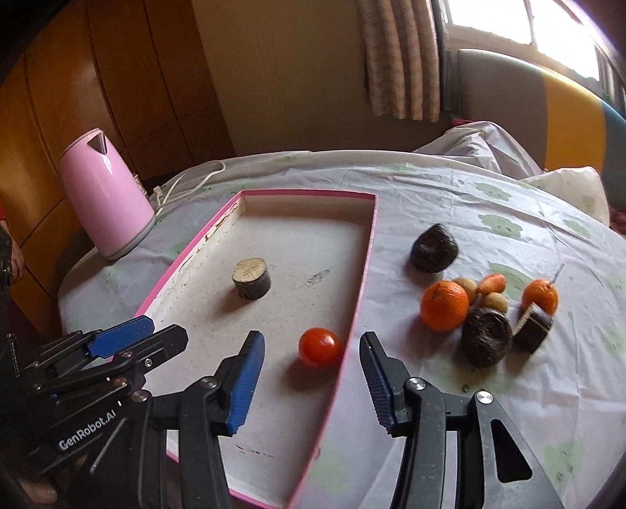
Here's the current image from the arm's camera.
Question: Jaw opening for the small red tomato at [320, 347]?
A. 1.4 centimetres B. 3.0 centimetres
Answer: B

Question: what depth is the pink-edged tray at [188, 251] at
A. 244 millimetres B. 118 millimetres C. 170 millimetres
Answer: A

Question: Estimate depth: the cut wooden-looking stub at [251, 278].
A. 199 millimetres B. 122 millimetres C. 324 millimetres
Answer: A

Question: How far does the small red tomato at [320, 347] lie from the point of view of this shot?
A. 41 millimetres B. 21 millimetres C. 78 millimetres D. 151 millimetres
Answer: D

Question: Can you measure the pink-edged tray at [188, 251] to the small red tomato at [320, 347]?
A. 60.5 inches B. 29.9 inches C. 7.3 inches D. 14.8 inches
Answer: C

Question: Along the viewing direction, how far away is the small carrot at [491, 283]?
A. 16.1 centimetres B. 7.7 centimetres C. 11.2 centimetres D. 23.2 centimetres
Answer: A

